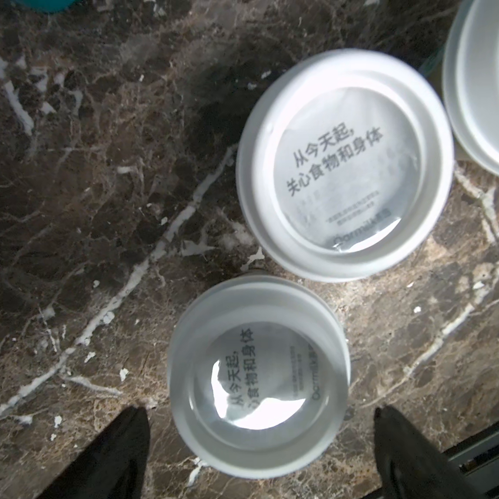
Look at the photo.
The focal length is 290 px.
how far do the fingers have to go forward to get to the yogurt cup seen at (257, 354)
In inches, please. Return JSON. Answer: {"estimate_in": 0.8}
